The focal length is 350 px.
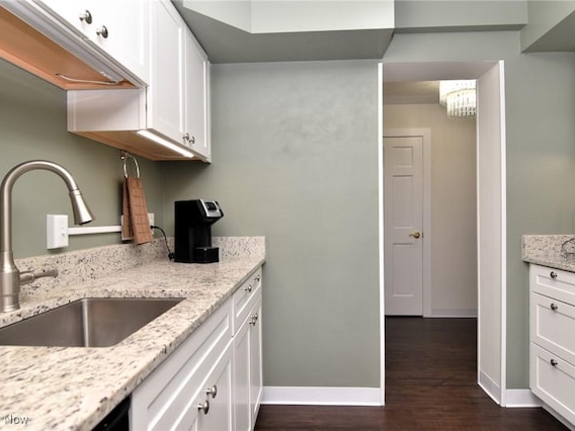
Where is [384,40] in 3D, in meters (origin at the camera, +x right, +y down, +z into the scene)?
(0.53, -0.96, 1.93)

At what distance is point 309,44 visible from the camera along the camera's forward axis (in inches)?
77.8

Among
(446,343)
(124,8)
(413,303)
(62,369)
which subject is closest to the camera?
(62,369)

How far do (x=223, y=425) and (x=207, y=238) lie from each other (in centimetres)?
104

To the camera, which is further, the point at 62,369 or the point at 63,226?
the point at 63,226

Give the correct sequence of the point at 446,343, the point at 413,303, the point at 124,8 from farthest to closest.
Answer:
the point at 413,303
the point at 446,343
the point at 124,8

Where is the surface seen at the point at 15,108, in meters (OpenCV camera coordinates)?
(-0.85, -0.33, 1.12)

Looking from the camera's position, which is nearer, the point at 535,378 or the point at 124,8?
the point at 124,8

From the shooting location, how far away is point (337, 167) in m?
2.18

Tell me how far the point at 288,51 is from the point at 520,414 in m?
2.51

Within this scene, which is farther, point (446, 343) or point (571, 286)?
point (446, 343)

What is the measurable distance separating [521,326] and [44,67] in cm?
266

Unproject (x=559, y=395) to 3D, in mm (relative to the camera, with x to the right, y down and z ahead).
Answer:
(1439, 951, 1838)

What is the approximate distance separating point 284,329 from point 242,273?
821 millimetres

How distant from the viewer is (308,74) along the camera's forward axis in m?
2.19

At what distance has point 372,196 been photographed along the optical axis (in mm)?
2170

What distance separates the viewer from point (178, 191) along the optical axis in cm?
225

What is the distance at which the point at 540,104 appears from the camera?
2099 mm

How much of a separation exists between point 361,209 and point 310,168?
1.35 ft

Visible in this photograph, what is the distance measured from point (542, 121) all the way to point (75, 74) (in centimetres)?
242

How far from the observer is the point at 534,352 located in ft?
6.71

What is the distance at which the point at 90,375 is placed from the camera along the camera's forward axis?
59 centimetres

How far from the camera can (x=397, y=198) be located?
3.89m
